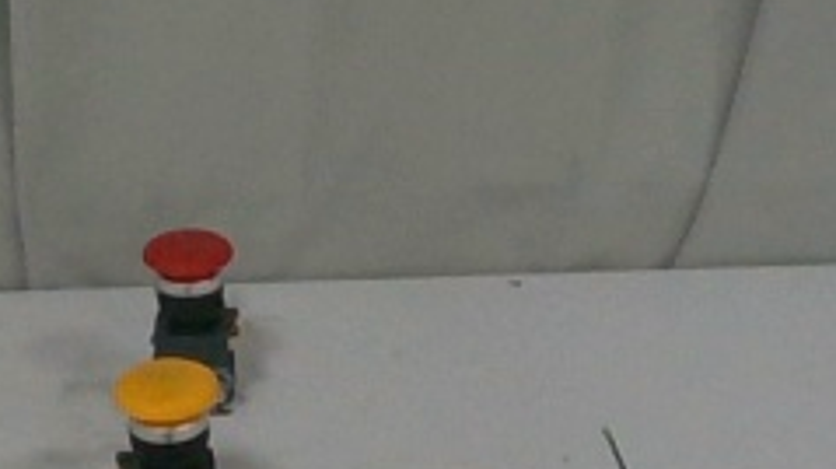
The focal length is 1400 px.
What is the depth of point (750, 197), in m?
0.682
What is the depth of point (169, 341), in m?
0.593
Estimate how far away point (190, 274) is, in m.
0.573
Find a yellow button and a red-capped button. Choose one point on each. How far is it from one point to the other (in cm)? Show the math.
Yellow button: pixel (159, 393), depth ≈ 48.6 cm
Red-capped button: pixel (190, 253), depth ≈ 58.3 cm
Offset in the image plane ≈ 5.7 cm
Depth offset = 58.3 − 48.6 = 9.7 cm
Total distance = √(offset in the image plane² + depth offset²) = √(5.7² + 9.7²) = 11.3 cm
